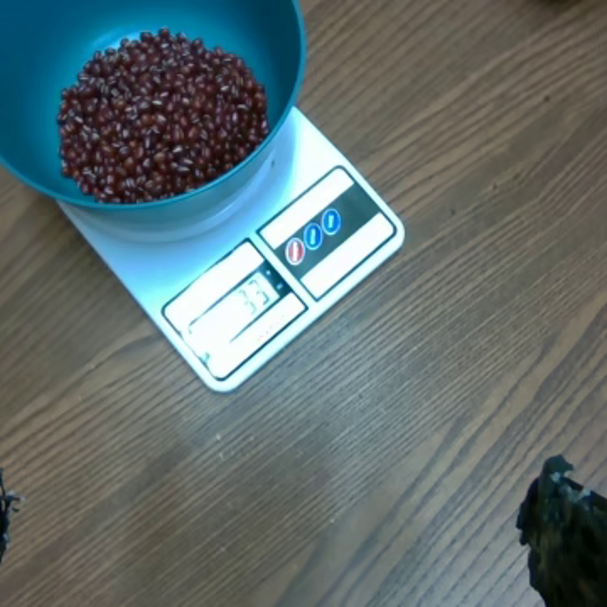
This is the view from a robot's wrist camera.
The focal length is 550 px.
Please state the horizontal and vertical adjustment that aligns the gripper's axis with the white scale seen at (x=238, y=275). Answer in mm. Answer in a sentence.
Aligning the claw with the white scale seen at (x=238, y=275) in the tool frame takes 20 millimetres left and 55 millimetres down.

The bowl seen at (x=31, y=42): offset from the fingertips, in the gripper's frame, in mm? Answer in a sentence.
Using the gripper's own axes, the move from the fingertips to the bowl seen at (x=31, y=42) is 134 millimetres left, 70 millimetres up and 265 millimetres forward.

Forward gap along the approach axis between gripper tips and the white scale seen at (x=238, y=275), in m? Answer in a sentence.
Along the tool axis, the white scale seen at (x=238, y=275) sits beyond the tool tip by 0.230 metres.

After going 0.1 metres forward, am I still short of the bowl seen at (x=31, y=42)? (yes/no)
yes

